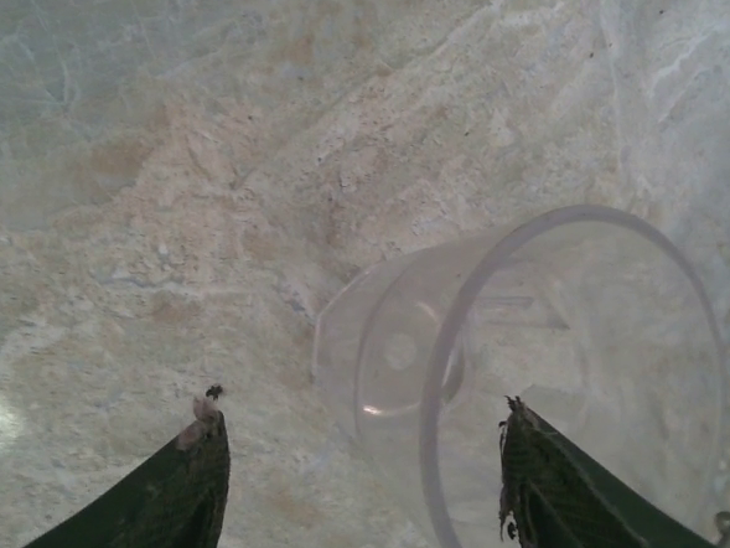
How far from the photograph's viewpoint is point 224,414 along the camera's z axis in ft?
0.505

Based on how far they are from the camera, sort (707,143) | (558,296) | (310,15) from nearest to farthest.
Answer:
(310,15)
(558,296)
(707,143)

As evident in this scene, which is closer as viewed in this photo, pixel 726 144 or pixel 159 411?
pixel 159 411

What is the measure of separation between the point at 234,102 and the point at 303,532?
145mm

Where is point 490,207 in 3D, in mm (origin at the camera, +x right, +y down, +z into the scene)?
(51, -27, 199)

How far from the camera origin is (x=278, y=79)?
0.532 ft

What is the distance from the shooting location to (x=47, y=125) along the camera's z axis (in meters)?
0.134

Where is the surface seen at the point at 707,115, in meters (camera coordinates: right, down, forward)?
(0.185, -0.086, 0.261)

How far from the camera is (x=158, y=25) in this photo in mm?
146

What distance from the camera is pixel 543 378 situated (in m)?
0.210

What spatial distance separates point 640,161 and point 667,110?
0.036m

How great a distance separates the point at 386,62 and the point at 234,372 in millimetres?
123

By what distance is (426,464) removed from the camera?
0.269 feet

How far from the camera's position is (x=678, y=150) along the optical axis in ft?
0.821

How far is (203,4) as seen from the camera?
152mm

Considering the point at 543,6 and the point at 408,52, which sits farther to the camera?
the point at 543,6

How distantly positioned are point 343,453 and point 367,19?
156 millimetres
